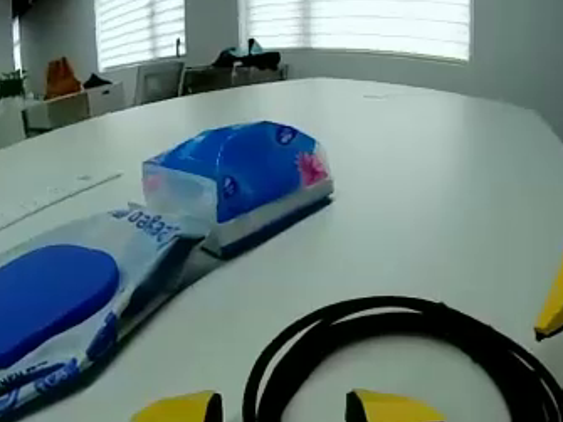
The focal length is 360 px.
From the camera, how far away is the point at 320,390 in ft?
0.456

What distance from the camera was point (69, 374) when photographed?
0.427ft

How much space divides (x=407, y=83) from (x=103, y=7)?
4.178 meters

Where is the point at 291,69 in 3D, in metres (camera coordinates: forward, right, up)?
(2.671, 0.073, 1.120)

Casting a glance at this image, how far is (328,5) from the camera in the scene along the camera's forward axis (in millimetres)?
2298

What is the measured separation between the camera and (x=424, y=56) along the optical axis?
6.532ft

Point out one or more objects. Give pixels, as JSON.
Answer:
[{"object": "coiled black cable", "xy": [533, 409]}]

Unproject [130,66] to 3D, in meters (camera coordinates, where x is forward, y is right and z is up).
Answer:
(3.740, -1.812, 1.738)

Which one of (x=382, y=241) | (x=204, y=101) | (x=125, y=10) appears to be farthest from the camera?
(x=125, y=10)

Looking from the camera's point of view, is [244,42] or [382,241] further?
[244,42]

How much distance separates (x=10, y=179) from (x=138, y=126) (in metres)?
0.315

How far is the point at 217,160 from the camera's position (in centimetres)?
24.0

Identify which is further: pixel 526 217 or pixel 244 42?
pixel 244 42

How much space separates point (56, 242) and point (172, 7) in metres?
3.843

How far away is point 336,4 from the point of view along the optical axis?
2.252m

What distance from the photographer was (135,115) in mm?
860

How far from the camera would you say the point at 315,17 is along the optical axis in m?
2.405

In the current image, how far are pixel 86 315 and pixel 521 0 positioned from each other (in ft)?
7.689
